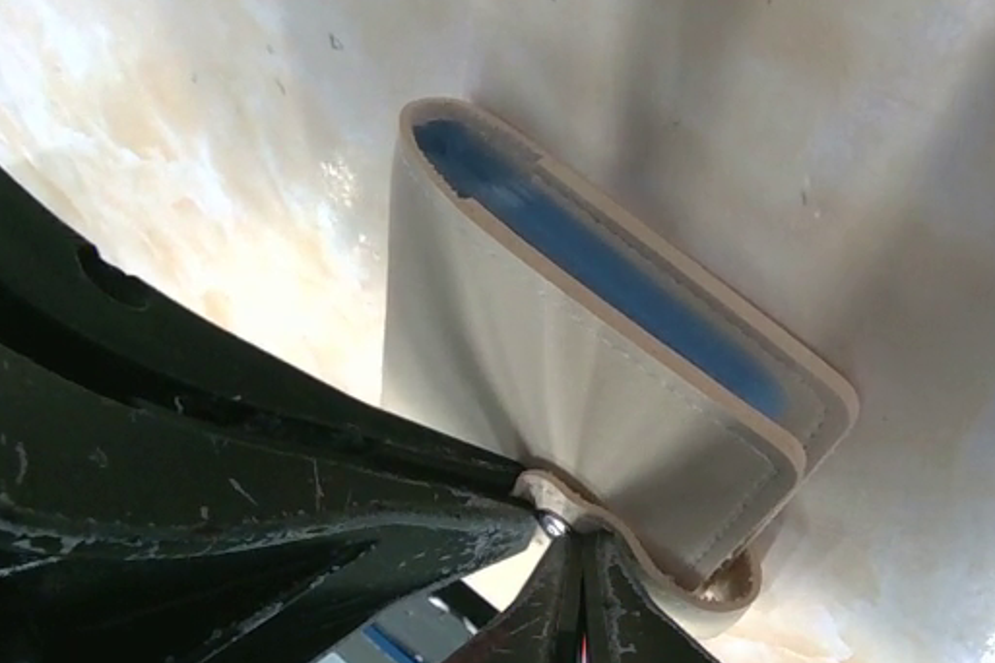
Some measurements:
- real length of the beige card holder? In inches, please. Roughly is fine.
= 3
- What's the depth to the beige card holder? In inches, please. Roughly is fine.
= 5
